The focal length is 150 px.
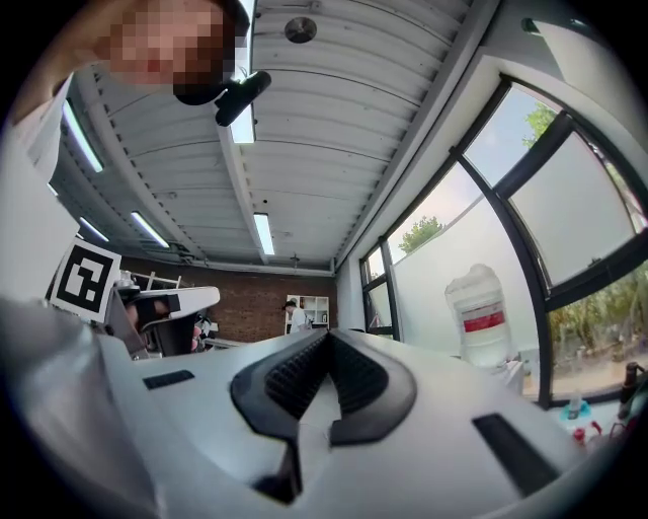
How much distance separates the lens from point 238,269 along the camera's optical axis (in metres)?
3.489

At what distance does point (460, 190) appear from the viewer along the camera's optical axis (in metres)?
1.126

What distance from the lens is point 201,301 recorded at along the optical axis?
14.7cm

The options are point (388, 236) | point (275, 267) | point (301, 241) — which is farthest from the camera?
point (275, 267)

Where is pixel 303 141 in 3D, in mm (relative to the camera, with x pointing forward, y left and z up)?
(1373, 266, 1205)

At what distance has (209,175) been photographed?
160.5cm

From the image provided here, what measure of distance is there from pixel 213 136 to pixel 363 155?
1.706 meters

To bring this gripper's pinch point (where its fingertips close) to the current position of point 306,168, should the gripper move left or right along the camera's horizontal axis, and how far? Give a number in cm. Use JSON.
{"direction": "left", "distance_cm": 26.2}

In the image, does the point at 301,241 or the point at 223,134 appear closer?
the point at 223,134

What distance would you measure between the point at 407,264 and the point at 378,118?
68.36 inches

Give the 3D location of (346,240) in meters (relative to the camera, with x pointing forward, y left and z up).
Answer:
(3.106, -0.374, 0.315)

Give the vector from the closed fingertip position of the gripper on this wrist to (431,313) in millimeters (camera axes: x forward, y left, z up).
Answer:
(1322, -1137, -579)

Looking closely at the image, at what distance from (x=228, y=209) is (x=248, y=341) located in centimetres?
288.6

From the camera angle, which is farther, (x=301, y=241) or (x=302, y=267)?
(x=302, y=267)

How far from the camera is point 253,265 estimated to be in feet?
12.149

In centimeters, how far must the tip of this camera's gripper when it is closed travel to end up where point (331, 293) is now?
388.6

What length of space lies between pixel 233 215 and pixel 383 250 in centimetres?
262.2

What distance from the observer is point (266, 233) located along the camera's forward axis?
2254mm

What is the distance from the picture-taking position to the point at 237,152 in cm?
132.3

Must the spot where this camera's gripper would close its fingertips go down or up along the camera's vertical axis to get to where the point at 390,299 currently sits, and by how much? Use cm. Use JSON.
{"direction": "down", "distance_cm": 57.8}

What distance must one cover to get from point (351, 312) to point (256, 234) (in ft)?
7.536

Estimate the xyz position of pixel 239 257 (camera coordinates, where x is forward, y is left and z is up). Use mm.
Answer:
(3734, 2378, -52)

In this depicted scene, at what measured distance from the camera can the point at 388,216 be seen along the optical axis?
6.695 feet

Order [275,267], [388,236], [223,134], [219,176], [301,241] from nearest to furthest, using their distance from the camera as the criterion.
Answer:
[223,134] → [219,176] → [388,236] → [301,241] → [275,267]

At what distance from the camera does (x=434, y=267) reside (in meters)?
1.455

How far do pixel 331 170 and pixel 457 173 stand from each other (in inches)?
54.46

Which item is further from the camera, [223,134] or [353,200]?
[353,200]
